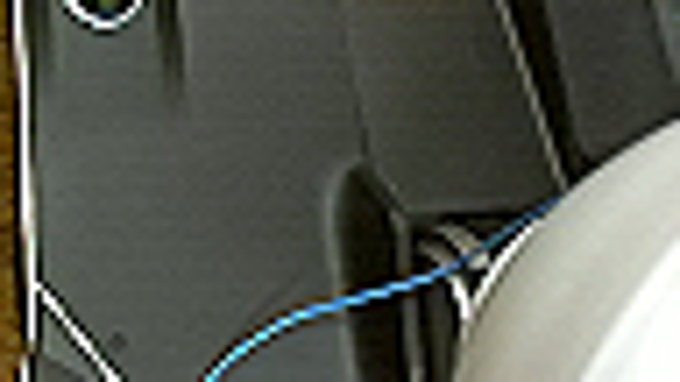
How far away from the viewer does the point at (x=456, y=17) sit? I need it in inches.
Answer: About 22.8 in.
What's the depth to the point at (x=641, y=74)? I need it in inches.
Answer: About 23.0 in.
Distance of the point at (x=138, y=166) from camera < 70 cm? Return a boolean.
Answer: True
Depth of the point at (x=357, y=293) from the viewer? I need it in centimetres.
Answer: About 42.6 cm.
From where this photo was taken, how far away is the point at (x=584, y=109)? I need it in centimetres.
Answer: About 55.2 cm.
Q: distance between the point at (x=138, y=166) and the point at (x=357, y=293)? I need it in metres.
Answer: About 0.166 m.
